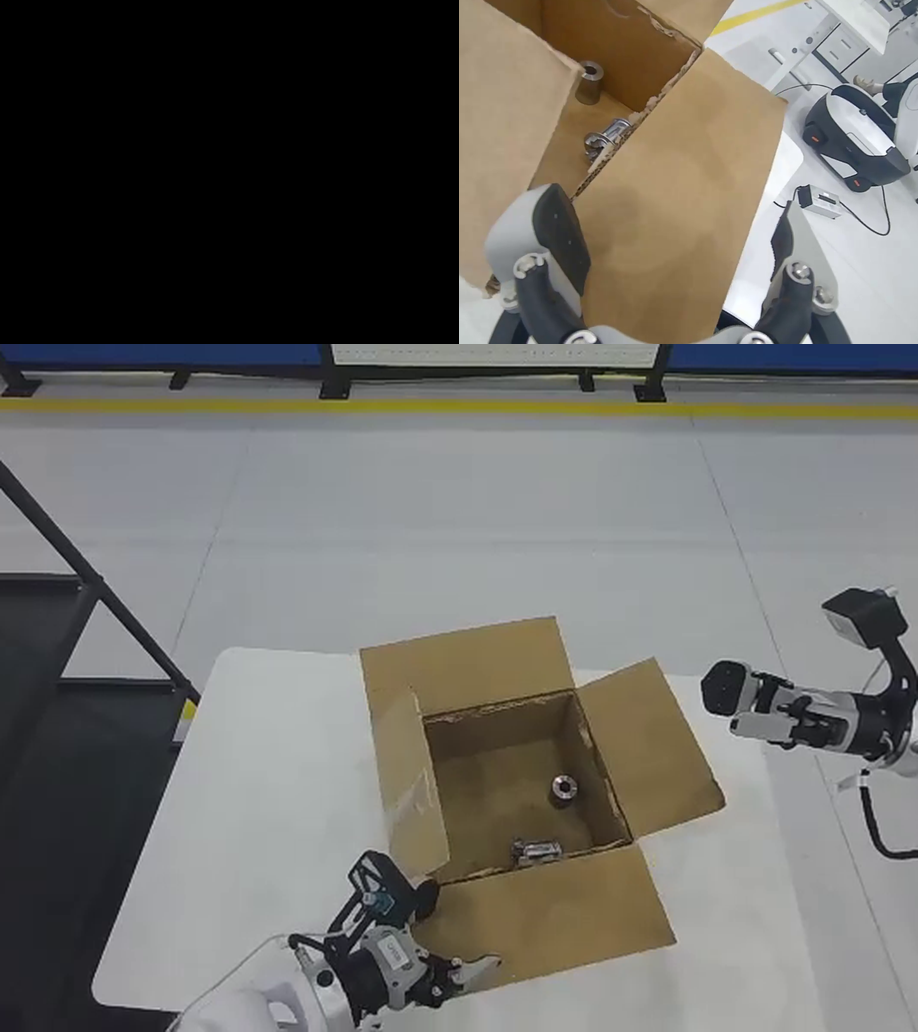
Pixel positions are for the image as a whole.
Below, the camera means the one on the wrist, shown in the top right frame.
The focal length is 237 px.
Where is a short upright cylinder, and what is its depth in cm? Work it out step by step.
Pixel: (591, 81)
Edge pixels: (585, 105), (594, 62)
Size in the image = √((594 - 585)² + (105 - 62)²) = 44 px
Actual size ≈ 6.2 cm
Distance = focal length · actual size / size in the image = 237 · 6.2 / 44 = 33.4 cm
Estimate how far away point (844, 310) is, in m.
1.221
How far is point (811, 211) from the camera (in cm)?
139.8
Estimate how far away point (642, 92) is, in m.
0.351
